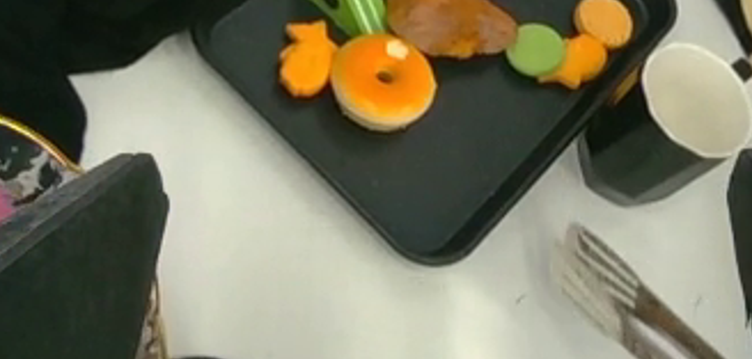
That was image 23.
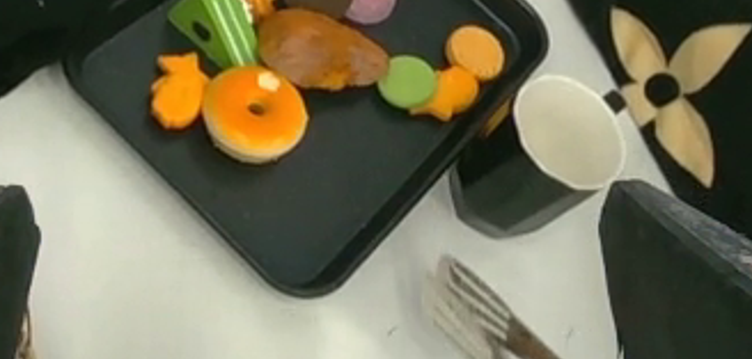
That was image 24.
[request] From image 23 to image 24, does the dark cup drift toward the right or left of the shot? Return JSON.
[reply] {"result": "left"}
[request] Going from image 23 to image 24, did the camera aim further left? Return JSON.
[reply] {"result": "no"}
